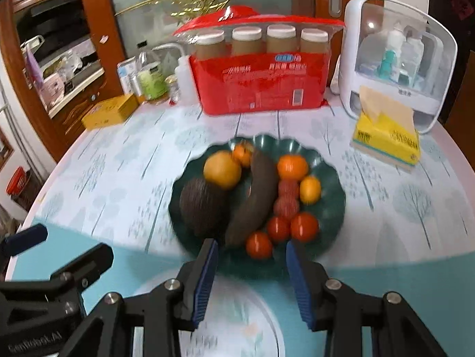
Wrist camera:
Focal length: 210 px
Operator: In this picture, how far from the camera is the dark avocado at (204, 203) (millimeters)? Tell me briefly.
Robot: That's 238 mm.
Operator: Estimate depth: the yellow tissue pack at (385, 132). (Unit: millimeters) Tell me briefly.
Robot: About 303 mm from the camera.
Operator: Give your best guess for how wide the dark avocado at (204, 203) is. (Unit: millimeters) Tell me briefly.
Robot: Around 61 mm across.
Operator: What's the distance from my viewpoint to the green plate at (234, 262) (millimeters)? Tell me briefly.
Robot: That's 233 mm.
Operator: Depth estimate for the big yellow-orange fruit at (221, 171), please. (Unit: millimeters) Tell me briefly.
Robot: About 281 mm.
